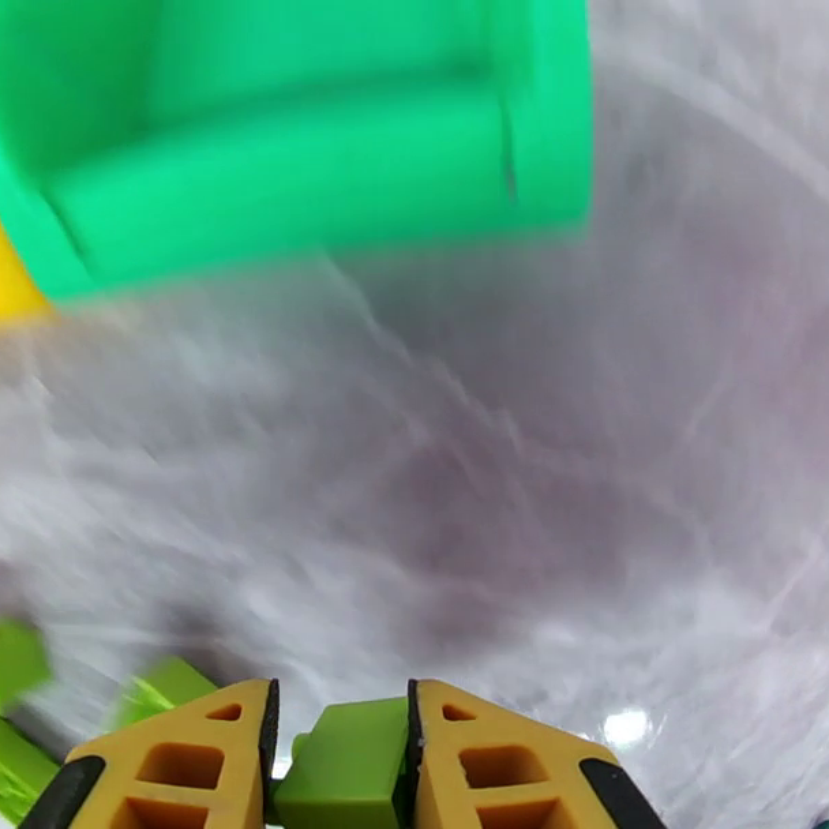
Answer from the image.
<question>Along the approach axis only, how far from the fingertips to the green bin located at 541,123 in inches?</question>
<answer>1.6in</answer>
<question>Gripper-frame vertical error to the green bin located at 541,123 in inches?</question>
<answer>up: 3.6in</answer>
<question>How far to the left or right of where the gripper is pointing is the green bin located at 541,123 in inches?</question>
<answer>right: 1.3in</answer>
